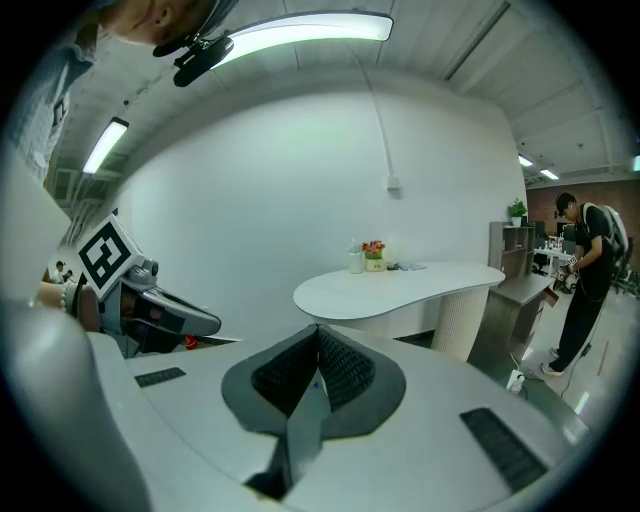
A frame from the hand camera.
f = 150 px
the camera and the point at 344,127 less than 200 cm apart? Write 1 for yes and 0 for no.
1
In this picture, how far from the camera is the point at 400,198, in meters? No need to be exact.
0.96 m
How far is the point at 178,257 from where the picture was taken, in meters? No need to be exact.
1.19 m
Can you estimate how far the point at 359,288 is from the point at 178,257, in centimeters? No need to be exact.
167 cm
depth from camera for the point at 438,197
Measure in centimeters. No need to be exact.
92 cm
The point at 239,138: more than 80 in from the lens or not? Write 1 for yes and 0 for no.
0
